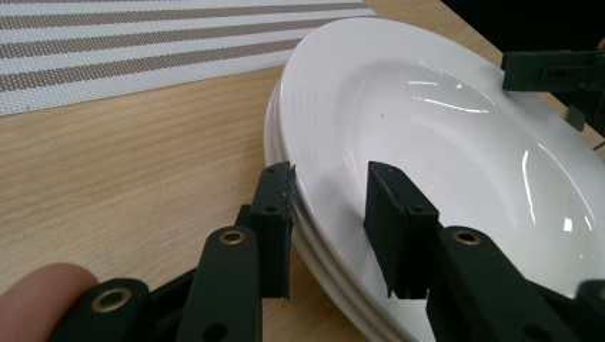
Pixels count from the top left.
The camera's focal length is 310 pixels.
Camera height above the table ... 13.8 cm
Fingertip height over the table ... 5.0 cm
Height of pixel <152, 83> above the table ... 0.0 cm
